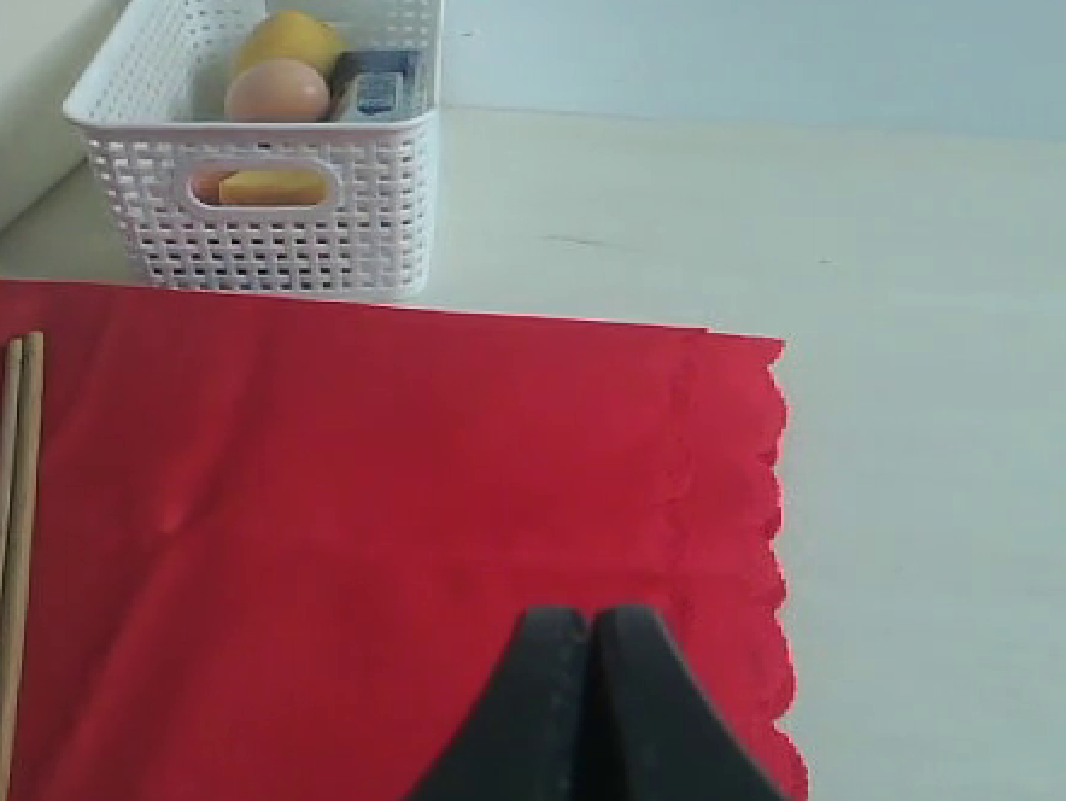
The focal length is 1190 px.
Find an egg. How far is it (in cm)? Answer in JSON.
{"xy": [283, 90], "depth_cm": 57.6}
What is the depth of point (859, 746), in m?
0.352
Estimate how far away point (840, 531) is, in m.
0.421
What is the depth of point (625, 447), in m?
0.440
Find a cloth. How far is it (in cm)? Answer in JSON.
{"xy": [309, 505], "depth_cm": 41.7}
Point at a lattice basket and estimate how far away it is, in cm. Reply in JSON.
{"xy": [370, 218], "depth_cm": 50.0}
